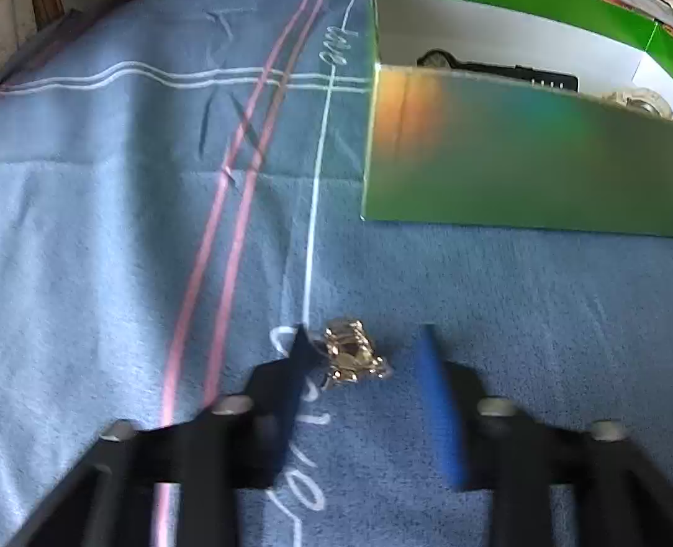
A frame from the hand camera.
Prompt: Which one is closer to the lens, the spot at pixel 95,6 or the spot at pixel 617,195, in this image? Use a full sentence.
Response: Between the spot at pixel 95,6 and the spot at pixel 617,195, the one that comes first in depth is the spot at pixel 617,195.

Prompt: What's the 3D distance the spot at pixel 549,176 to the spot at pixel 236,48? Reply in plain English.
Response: Straight-line distance, the spot at pixel 549,176 to the spot at pixel 236,48: 0.240 m.

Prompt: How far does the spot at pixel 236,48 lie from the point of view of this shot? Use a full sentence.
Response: As far as I can tell, the spot at pixel 236,48 is 0.248 m from the camera.

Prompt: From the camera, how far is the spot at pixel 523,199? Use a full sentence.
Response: From where the picture was taken, the spot at pixel 523,199 is about 0.140 m away.

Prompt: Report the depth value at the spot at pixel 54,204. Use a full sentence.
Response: The camera's distance to the spot at pixel 54,204 comes out to 0.169 m.

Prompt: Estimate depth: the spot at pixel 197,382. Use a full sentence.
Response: Along the camera's viewing axis, the spot at pixel 197,382 is 0.124 m out.

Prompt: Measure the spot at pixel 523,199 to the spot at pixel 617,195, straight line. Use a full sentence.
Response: The 3D distance between the spot at pixel 523,199 and the spot at pixel 617,195 comes to 0.048 m.

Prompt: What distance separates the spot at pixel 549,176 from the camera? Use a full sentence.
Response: Looking through the camera, the spot at pixel 549,176 is about 0.128 m away.

